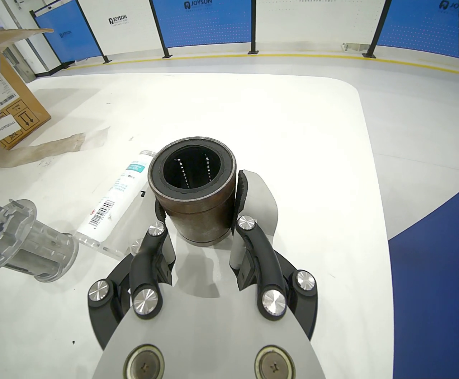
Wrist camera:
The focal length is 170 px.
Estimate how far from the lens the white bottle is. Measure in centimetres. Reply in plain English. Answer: The depth is 12.8 centimetres.
